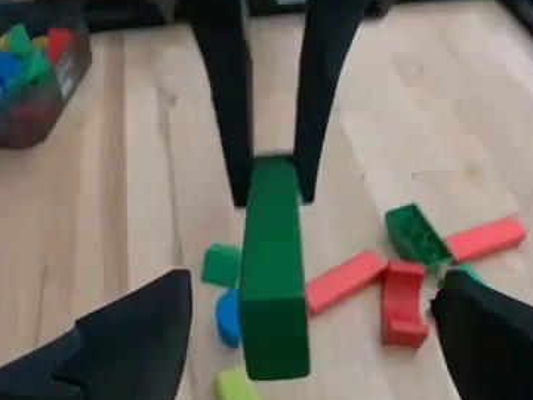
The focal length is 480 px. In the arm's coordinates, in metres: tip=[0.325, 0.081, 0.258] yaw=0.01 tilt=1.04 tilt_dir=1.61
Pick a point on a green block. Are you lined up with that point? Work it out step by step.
Green block: at (274, 317)
Where the gripper would land, going straight down: (319, 285)
Error right in the picture ~ -0.010 m
Error up in the picture ~ -0.010 m
Picture right, in the arm's axes = (cos(yaw), sin(yaw)) = (cos(0.01), sin(0.01)) = (1.000, 0.010)
Picture up, in the arm's axes = (-sin(yaw), cos(yaw)) = (-0.010, 1.000)
Move = error right * picture right + error up * picture up = -0.010 * (1.000, 0.010) + (-0.010) * (-0.010, 1.000) = (-0.010, -0.010) m
New position = tip + move = (0.325, 0.081) + (-0.010, -0.010) = (0.315, 0.071) m
Distance to move = sqrt((-0.010)**2 + (-0.010)**2) = 0.014 m
Lined up (within 0.02 m)? 0.014 < 0.02, so yes
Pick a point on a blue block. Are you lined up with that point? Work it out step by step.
Blue block: at (221, 313)
Where the gripper would land, going straight down: (319, 285)
Error right in the picture ~ -0.062 m
Error up in the picture ~ 0.112 m, ignoring height (the point only appears below the landing spot because of the viewpoint)
Picture right, in the arm's axes = (cos(yaw), sin(yaw)) = (cos(0.01), sin(0.01)) = (1.000, 0.010)
Picture up, in the arm's axes = (-sin(yaw), cos(yaw)) = (-0.010, 1.000)
Move = error right * picture right + error up * picture up = -0.062 * (1.000, 0.010) + 0.112 * (-0.010, 1.000) = (-0.063, 0.111) m
New position = tip + move = (0.325, 0.081) + (-0.063, 0.111) = (0.262, 0.192) m
Distance to move = sqrt((-0.063)**2 + 0.111**2) = 0.128 m
Lined up (within 0.02 m)? 0.128 >= 0.02, so no
